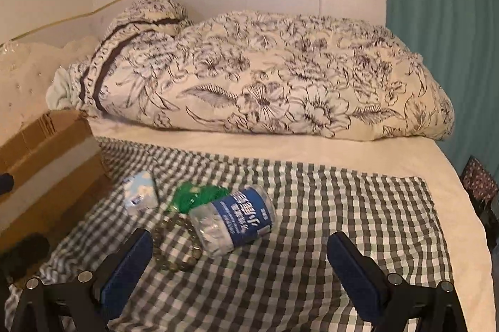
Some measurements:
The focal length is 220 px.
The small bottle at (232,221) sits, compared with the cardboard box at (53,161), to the right in the photo.
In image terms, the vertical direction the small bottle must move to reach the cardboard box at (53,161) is up.
